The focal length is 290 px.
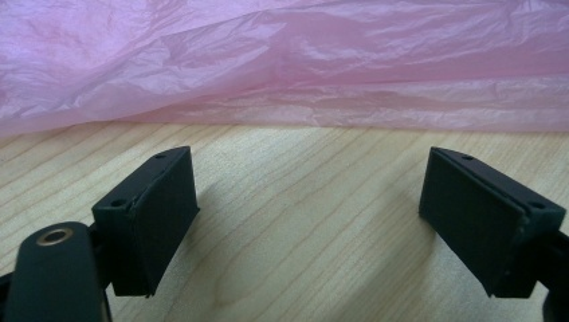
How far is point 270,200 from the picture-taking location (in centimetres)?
10.4

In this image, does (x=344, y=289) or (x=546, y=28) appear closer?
(x=344, y=289)

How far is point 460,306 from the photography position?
0.089m

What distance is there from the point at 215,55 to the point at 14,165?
0.295 feet

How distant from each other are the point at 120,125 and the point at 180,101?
2.6 centimetres

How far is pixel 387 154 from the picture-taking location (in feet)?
0.367

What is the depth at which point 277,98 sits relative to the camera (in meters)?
0.123

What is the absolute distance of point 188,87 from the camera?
0.125 meters

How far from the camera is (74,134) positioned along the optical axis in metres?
0.115

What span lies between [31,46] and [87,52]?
2.6 centimetres

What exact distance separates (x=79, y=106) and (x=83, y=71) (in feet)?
0.064

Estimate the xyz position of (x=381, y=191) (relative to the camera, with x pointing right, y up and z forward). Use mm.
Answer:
(36, -11, 105)

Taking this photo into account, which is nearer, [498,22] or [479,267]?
[479,267]

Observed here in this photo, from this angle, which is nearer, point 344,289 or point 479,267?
point 479,267

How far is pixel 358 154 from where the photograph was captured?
0.367ft

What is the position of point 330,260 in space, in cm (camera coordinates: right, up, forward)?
(1.6, -3.3, 9.5)

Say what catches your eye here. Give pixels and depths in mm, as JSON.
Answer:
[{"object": "crinkly bag", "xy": [281, 61], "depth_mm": 132}]

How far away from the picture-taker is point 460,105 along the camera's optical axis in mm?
122
